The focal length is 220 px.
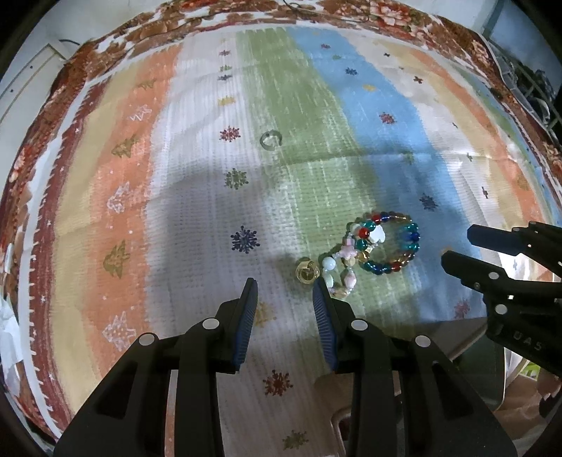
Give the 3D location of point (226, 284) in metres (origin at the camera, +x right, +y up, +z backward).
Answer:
(-0.046, -0.041, -0.160)

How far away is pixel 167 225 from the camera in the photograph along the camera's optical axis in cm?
17.3

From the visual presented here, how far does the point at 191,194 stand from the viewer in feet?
0.60

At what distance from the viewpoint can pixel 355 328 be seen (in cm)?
7.6

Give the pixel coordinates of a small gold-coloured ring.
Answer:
[307,271]

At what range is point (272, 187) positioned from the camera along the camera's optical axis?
0.19 metres

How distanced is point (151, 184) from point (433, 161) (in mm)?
325

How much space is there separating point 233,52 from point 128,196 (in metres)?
0.30

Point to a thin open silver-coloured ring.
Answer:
(269, 141)

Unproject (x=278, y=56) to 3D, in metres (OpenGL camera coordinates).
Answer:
(-0.011, 0.287, -0.268)

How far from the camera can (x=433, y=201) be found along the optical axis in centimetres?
19.4

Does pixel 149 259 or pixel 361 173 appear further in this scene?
pixel 361 173

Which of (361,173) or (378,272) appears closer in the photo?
(378,272)

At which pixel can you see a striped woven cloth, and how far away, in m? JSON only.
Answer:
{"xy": [197, 196], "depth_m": 0.183}

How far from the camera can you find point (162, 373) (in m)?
0.06

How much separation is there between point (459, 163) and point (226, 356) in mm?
336

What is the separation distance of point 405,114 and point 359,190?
0.531 feet

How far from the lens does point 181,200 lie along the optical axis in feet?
0.59

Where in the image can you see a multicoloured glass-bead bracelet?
(390, 244)

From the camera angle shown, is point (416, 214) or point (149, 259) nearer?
point (149, 259)

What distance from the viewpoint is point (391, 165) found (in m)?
0.20
